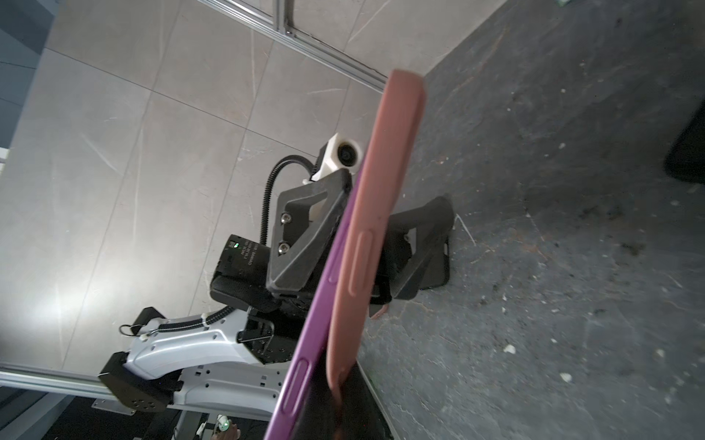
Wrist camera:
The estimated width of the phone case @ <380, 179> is 1.1 centimetres.
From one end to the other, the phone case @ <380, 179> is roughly 8.5 centimetres.
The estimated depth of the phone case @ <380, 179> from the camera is 7.0 centimetres.
